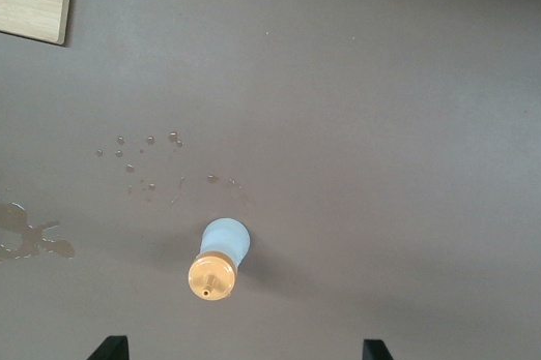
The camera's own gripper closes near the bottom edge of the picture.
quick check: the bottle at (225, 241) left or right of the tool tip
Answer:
The answer is left.
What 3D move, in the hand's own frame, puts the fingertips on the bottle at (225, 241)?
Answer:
It's 5.0 cm to the left, 3.1 cm down and 35.1 cm forward in the gripper's frame.
